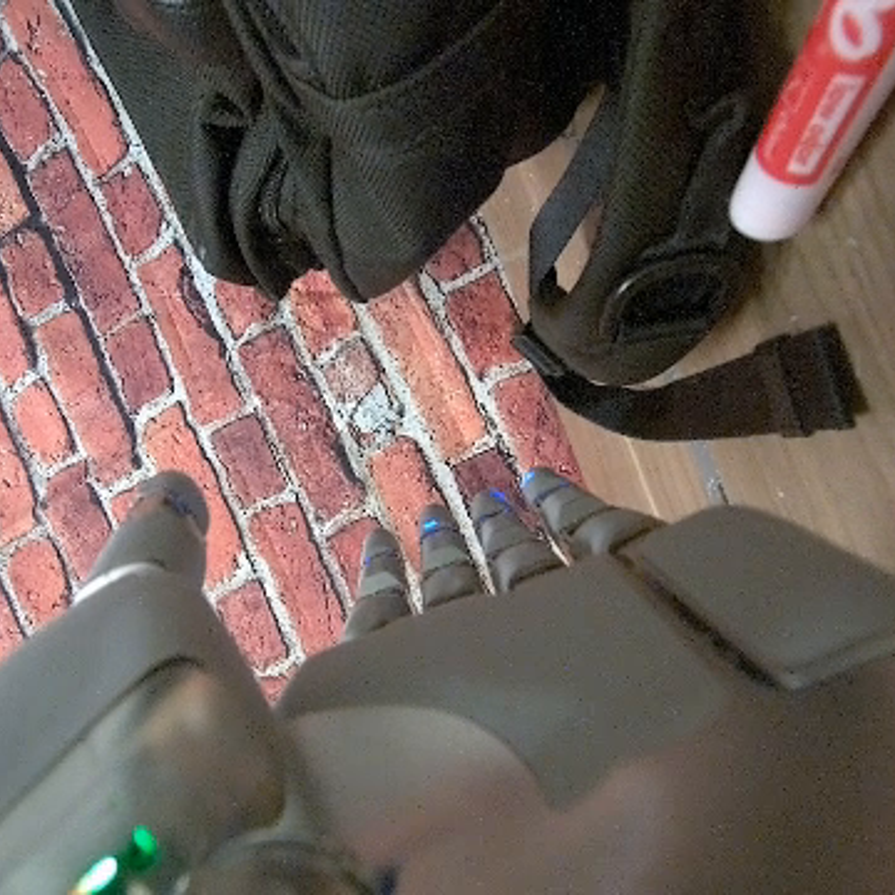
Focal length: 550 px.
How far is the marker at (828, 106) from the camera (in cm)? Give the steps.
True span ≈ 1.8 cm
Edges: (787, 80), (866, 131)
Span in the image = √((866 − 787)² + (131 − 80)²) = 94 px
Distance = focal length × true span / span in the image = 550 × 1.8 / 94 = 10.5 cm
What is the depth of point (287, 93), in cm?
14.1
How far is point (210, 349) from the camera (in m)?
0.586
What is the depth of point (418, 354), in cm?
54.7
